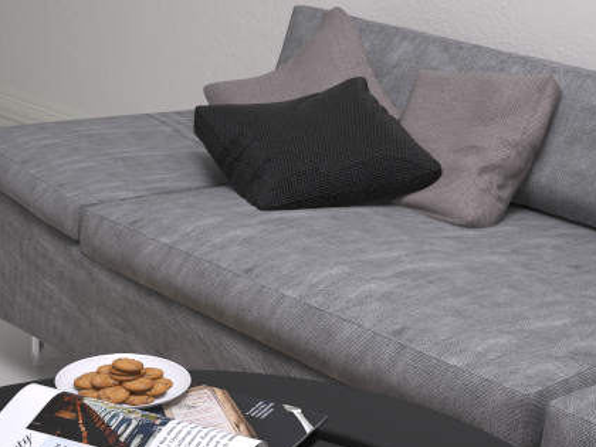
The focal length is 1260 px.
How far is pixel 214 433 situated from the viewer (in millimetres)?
1456

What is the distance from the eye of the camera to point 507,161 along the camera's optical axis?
100.0 inches

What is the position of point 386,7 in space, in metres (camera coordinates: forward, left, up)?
(3.39, -0.24, 0.59)

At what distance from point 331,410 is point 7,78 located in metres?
3.46

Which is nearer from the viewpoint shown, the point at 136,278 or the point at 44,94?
the point at 136,278

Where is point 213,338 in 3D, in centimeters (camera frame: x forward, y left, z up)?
(226, 15, -20)

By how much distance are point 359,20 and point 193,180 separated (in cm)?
68

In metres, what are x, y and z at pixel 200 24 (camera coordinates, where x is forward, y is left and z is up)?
(3.98, 0.30, 0.62)

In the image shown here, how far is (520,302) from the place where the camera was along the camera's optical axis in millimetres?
2068

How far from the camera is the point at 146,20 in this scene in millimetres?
4170

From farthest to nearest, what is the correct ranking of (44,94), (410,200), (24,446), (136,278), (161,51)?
1. (44,94)
2. (161,51)
3. (410,200)
4. (136,278)
5. (24,446)

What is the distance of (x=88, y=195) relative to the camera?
8.36 ft

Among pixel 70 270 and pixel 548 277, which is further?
pixel 70 270

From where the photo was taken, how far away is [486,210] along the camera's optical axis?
248cm

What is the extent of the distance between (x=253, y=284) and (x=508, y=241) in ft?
1.75

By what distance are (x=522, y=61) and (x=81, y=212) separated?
0.99 meters

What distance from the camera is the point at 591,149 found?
8.30 ft

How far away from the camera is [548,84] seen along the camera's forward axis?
2573 millimetres

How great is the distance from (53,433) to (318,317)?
0.66m

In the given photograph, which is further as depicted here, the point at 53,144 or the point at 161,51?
the point at 161,51

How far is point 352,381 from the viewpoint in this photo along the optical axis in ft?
6.56

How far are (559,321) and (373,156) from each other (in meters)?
0.67

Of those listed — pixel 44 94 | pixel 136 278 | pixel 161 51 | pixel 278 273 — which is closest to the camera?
pixel 278 273
